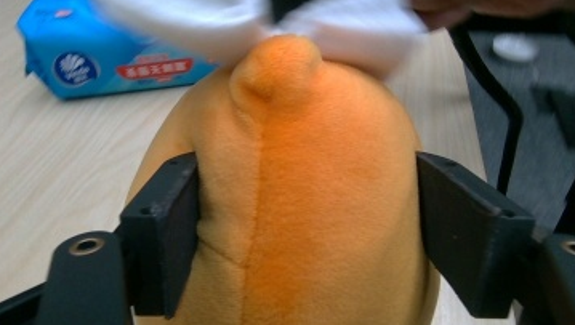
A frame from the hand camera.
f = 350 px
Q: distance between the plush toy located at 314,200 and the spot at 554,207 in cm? ~112.9 centimeters
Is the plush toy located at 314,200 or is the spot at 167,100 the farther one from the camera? the spot at 167,100
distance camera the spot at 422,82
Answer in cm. ~28.8 centimeters
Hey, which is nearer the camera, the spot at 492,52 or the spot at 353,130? the spot at 353,130
